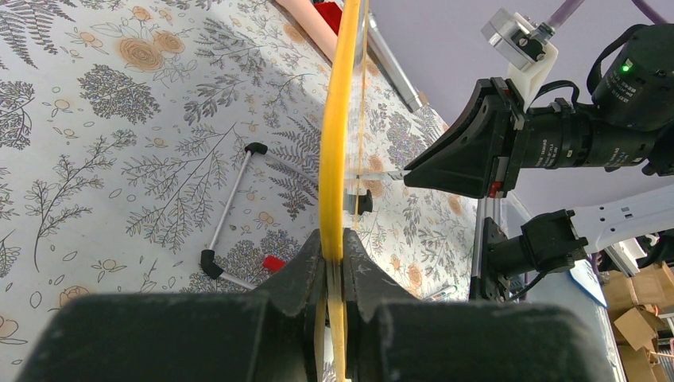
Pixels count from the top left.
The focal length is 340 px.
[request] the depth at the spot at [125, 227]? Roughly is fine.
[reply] 0.26m
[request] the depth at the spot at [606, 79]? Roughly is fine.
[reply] 0.26m
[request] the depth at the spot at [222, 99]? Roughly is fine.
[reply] 0.38m
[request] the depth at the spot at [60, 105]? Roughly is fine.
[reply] 0.26m
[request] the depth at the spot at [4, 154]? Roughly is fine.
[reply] 0.23m
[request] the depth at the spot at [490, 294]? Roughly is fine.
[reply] 0.56m
